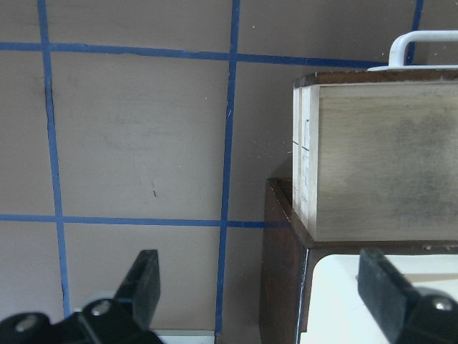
how far should the hand go to the side and up or down to be in front of the handle
A) left by 6 inches, down by 5 inches B) right by 6 inches, down by 5 inches C) right by 6 inches, up by 5 inches D) left by 6 inches, up by 5 inches
C

How far does the arm still need to advance before the fingertips are even with the handle?
A) 3 inches B) 6 inches C) 13 inches
B

